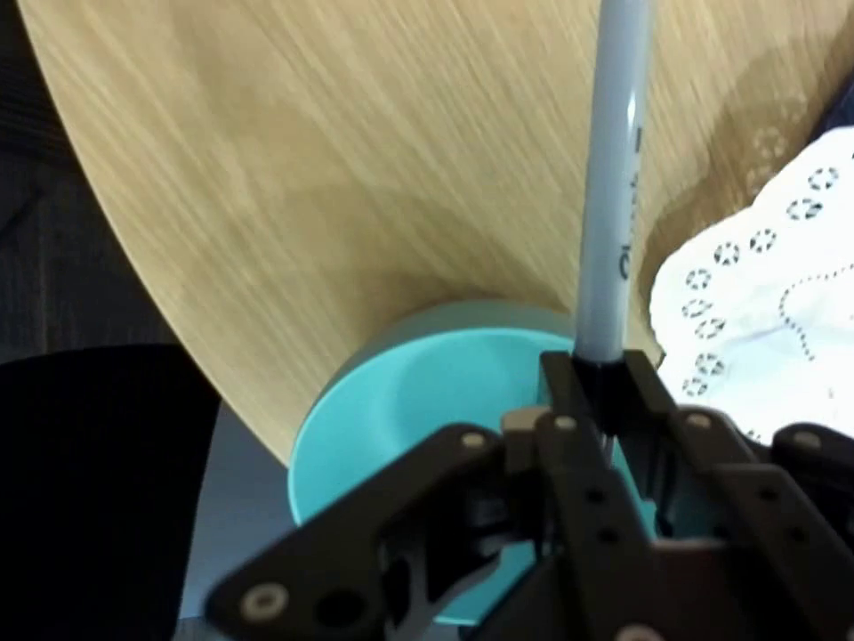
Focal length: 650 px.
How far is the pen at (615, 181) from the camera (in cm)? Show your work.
True span ≈ 1.1 cm
Edges: (586, 179), (637, 183)
Apparent span = √((637 - 586)² + (183 - 179)²) = 51 px
Distance = focal length · true span / apparent span = 650 · 1.1 / 51 = 14.0 cm
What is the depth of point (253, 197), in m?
0.27
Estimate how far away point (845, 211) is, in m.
0.26
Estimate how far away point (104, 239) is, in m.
1.08
